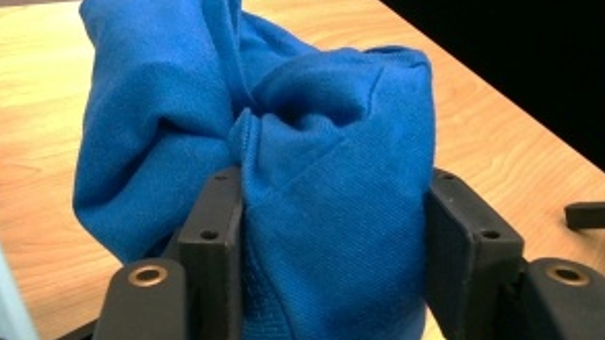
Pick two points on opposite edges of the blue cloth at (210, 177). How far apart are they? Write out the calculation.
True size ≈ 7.7 cm
Edges: (76, 172), (429, 187)
Size in the image = sqrt((429 - 76)^2 + (187 - 172)^2) = 353 px
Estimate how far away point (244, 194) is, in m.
0.084
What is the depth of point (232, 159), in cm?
9.5
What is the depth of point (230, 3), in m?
0.128
